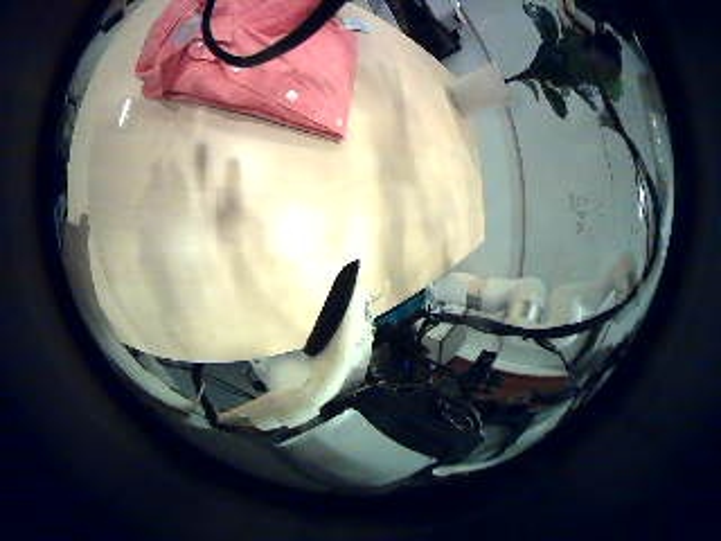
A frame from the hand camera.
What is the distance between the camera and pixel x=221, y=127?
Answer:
~16.8 centimetres
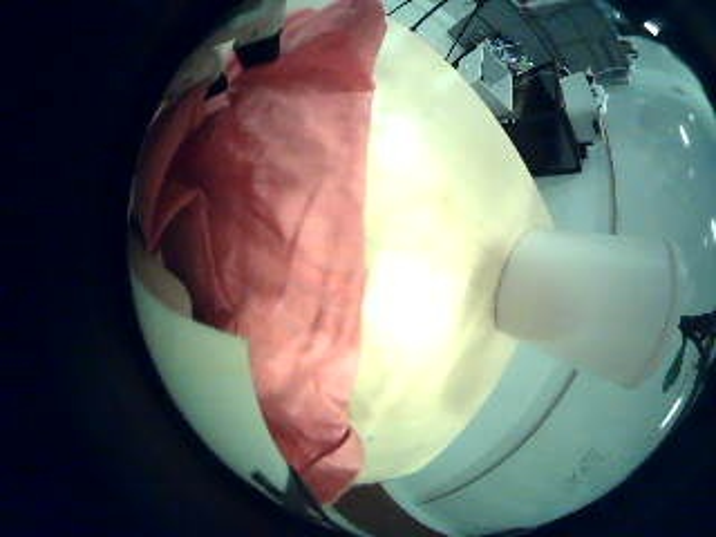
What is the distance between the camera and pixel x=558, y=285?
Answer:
~13.9 centimetres
